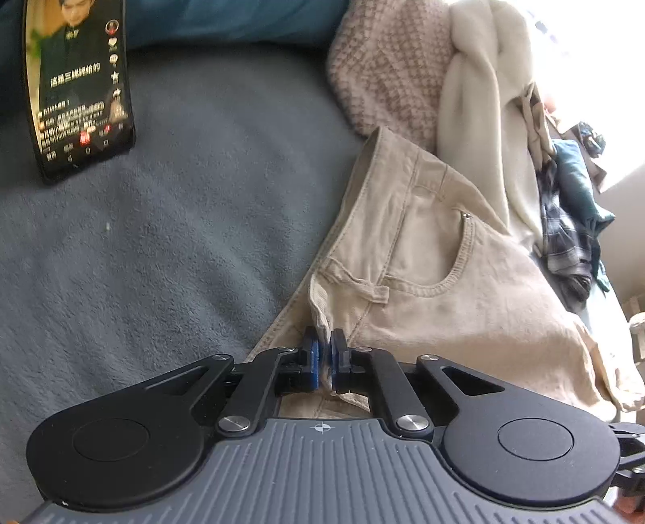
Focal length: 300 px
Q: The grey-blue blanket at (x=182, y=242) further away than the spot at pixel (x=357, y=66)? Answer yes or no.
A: no
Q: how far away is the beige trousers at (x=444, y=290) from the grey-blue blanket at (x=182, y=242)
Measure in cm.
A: 18 centimetres
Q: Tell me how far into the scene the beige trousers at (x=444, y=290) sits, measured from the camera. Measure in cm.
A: 21 centimetres
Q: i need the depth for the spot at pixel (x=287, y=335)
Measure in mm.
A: 155 millimetres
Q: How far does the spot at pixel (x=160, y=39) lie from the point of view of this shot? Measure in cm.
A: 18 centimetres
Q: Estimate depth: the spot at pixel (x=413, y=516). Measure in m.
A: 0.03 metres
